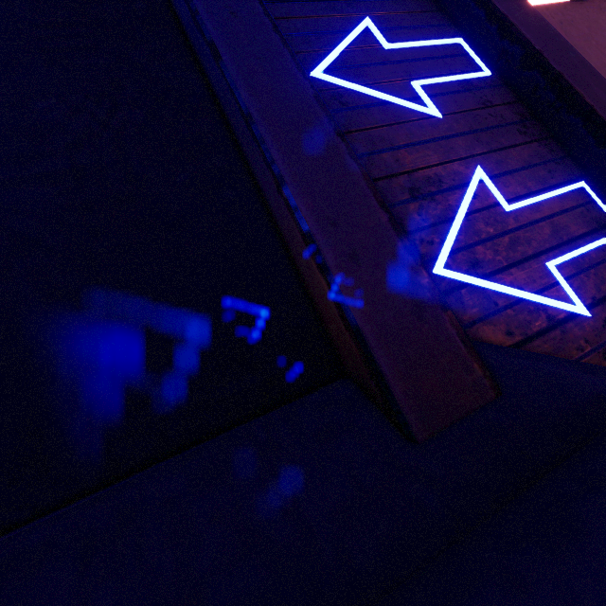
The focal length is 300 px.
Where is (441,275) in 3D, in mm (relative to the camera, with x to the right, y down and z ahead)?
(683, -137, 1491)

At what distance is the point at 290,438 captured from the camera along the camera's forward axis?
1.04 metres

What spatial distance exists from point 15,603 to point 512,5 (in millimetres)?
3975

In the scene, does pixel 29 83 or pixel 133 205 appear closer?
pixel 133 205

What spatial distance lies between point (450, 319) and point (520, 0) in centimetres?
281

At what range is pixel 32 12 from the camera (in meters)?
1.72

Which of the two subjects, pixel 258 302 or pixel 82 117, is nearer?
pixel 258 302

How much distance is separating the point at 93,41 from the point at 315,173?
1.62 metres

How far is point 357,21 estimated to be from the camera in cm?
221

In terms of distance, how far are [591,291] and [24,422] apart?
260 centimetres

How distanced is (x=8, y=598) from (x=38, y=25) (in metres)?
2.58

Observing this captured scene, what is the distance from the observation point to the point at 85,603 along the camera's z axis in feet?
2.39

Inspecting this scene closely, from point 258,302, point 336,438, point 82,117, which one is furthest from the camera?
point 82,117

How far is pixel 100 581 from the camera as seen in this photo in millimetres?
763

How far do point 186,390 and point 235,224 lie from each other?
0.78 metres

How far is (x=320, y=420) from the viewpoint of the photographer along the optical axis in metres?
1.08

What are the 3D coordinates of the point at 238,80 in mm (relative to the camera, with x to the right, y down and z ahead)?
(-302, -1036, 1413)

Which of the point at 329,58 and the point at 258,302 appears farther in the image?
the point at 329,58

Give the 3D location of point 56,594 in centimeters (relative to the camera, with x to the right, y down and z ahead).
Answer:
(-61, 72, 75)

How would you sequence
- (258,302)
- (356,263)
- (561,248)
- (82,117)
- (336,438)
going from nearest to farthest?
1. (336,438)
2. (356,263)
3. (258,302)
4. (82,117)
5. (561,248)

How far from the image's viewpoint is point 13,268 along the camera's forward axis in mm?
1196

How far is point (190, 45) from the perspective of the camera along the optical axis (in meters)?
1.84

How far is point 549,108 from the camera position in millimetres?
2072
